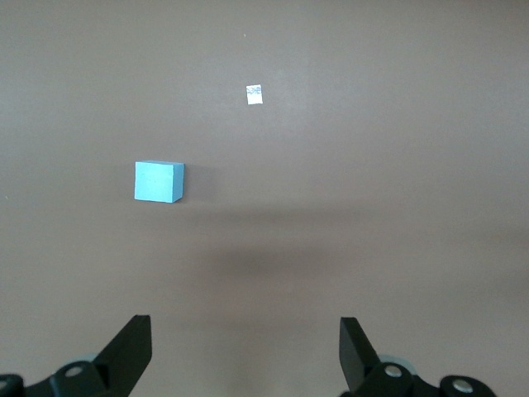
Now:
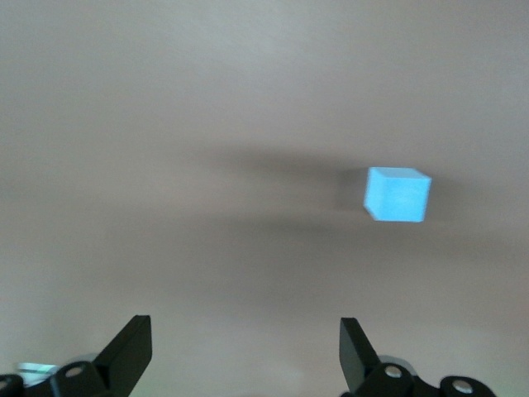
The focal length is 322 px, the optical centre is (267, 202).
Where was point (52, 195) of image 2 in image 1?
[249, 257]
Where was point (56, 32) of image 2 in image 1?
[266, 130]
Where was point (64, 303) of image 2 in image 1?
[250, 356]
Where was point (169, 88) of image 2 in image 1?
[351, 161]
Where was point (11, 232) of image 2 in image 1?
[211, 294]
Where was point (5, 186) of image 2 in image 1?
[210, 254]
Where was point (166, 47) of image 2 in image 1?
[350, 130]
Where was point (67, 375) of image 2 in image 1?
on the gripper
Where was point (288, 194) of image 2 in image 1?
[449, 234]
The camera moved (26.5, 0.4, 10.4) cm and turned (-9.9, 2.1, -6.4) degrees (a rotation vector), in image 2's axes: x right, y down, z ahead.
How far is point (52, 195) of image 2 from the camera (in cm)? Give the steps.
Match in image 1: (249, 257)
Lens distortion: small
Without the rotation = (249, 257) rotated by (9.9, -2.1, 6.4) degrees = (235, 198)
Disparity in x = 235 − 52 = 183 px
Pixels from centre = 235 − 267 = -32 px
Depth = (focal length × move right − pixels from centre × move ahead) ÷ disparity = (322 × 26.5 − (-32) × 10.4) ÷ 183 = (8533 − (-332.8)) ÷ 183 = 8865.8 ÷ 183 = 48.4 cm
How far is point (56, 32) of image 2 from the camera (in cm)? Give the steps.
Match in image 1: (266, 130)
Lens distortion: small
Without the rotation = (266, 130) rotated by (9.9, -2.1, 6.4) degrees = (266, 68)
Disparity in x = 266 − 56 = 210 px
Pixels from centre = 266 − 267 = -1 px
Depth = (focal length × move right − pixels from centre × move ahead) ÷ disparity = (322 × 26.5 − (-1) × 10.4) ÷ 210 = (8533 − (-10.4)) ÷ 210 = 8543.4 ÷ 210 = 40.7 cm
